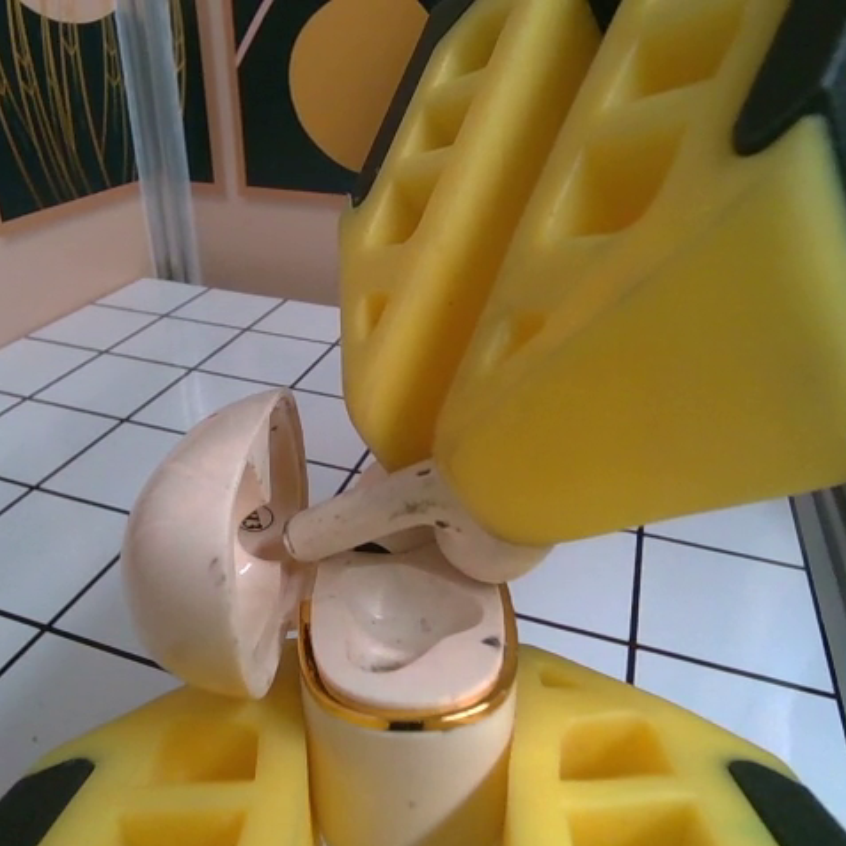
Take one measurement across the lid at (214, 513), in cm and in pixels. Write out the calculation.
Physical span ~ 3.0 cm
Edge pixels: (210, 691), (217, 414)
Apparent span = sqrt((217 - 210)**2 + (691 - 414)**2) = 277 px
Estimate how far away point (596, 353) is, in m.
0.055
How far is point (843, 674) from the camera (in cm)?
35.9
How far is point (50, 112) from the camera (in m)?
0.684
